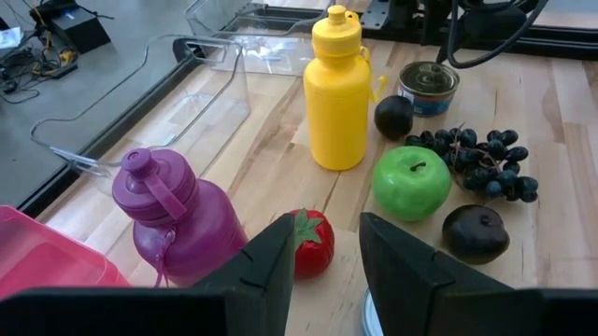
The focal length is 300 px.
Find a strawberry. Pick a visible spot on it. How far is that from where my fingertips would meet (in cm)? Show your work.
Where the fingertips would meet: at (329, 223), depth ≈ 11.0 cm
Strawberry: at (313, 243), depth ≈ 27.4 cm
Ahead = object depth - fingertip depth = 27.4 - 11.0 = 16.4 cm
Right of the fingertips ≈ 0.1 cm
Down from the fingertips ≈ 4.7 cm
Total distance = √(ahead² + right² + down²) = √(16.4² + 0.1² + 4.7²) = 17.1 cm
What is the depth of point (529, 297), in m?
0.04
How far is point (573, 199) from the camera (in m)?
0.34
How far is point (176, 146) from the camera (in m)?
0.47
